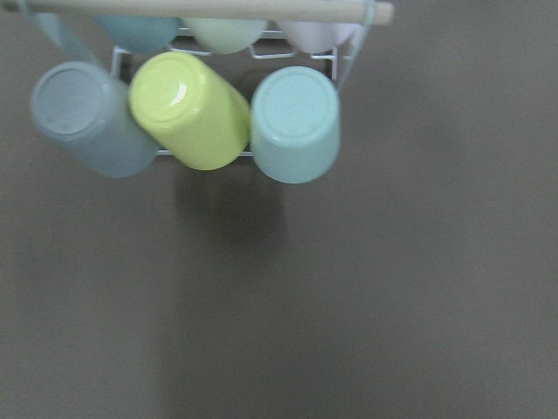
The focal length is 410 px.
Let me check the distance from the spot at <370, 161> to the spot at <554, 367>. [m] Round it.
around 0.27 m

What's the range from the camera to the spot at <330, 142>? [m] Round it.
around 0.28 m

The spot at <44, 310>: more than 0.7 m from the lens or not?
nope

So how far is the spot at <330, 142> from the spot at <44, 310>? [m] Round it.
around 0.34 m

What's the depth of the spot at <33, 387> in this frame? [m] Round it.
around 0.40 m

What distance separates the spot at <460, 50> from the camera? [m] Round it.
around 0.43 m

